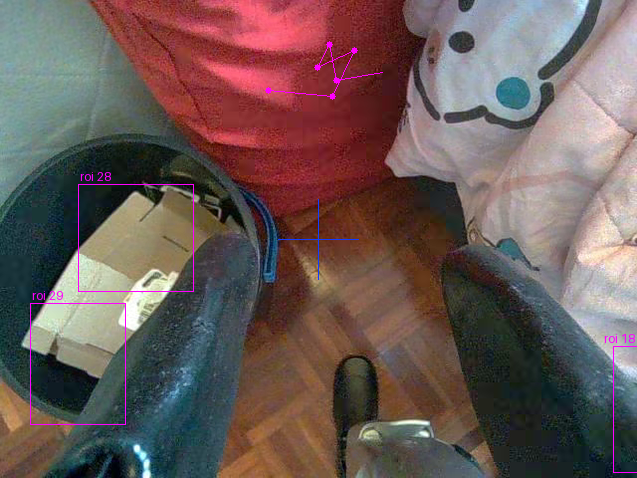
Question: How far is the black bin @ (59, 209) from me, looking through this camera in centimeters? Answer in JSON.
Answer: {"result_cm": 46.5}

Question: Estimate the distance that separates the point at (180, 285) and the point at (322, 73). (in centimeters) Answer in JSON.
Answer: {"result_cm": 35.4}

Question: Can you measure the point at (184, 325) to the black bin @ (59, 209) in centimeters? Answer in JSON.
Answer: {"result_cm": 49.4}

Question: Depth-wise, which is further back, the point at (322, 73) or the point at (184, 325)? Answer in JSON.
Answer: {"result": "point at (322, 73)"}

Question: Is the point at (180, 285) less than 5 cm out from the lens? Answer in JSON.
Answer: {"result": false}

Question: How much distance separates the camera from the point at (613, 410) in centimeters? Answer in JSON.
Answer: {"result_cm": 5.4}

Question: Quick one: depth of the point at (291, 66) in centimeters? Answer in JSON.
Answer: {"result_cm": 35.4}

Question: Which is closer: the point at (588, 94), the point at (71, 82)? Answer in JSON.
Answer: {"result": "point at (588, 94)"}

